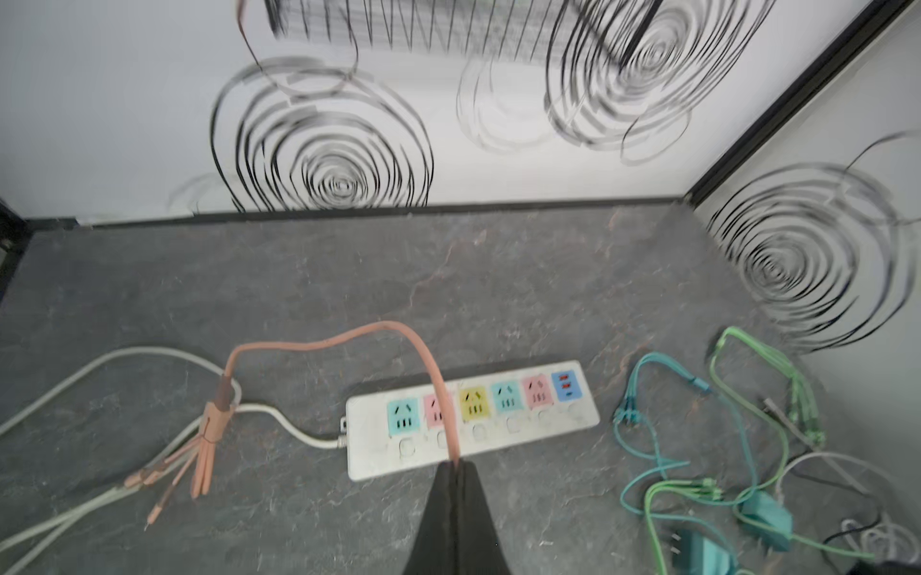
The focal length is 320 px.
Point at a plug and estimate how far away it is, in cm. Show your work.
Position in the image: (762, 510)
Opposite edges: (757, 537), (782, 505)
Apparent span = √((782 - 757)² + (537 - 505)²) = 41 px
Real span ≈ 4.9 cm
Depth = focal length · real span / apparent span = 320 · 4.9 / 41 = 38.2 cm
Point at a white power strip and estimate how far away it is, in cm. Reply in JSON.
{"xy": [519, 406], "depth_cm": 39.2}
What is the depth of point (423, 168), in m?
0.54
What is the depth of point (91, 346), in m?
0.37
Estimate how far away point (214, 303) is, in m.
0.42
